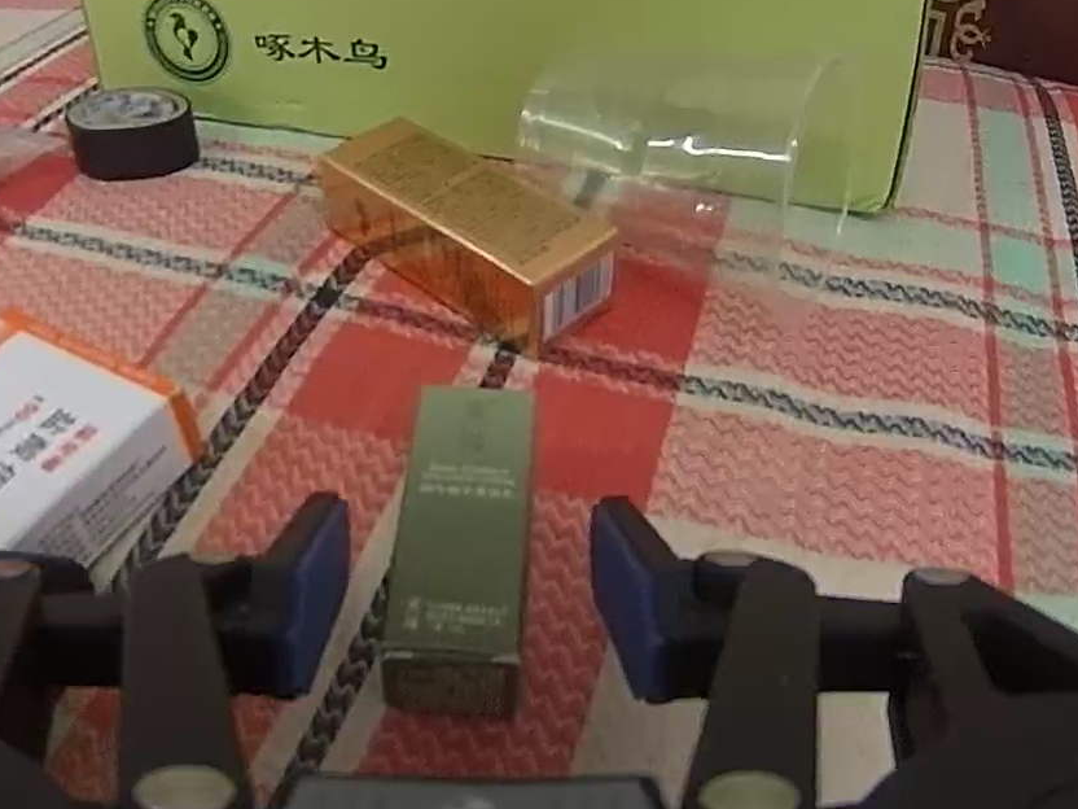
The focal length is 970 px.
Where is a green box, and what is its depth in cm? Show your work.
Pixel: (464, 545)
Edges: (392, 546), (529, 555)
Span in pixels = sqrt((529 - 392)^2 + (555 - 546)^2) = 137 px
Actual span ≈ 2.2 cm
Depth = focal length * actual span / span in pixels = 970 * 2.2 / 137 = 15.6 cm
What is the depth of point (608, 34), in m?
0.260
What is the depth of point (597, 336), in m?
0.235
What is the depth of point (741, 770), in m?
0.060
